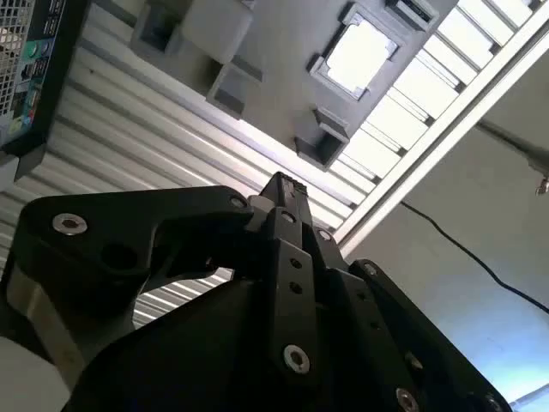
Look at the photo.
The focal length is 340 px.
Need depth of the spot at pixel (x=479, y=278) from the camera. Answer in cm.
160.9 cm.
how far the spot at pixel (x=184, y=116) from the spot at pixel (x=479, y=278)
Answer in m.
1.725 m.
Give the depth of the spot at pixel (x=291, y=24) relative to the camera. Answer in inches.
11.3 in.
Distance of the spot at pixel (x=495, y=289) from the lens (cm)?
165.2 cm.
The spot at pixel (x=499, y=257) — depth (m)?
1.531 m.
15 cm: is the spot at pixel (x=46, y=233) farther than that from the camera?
No.
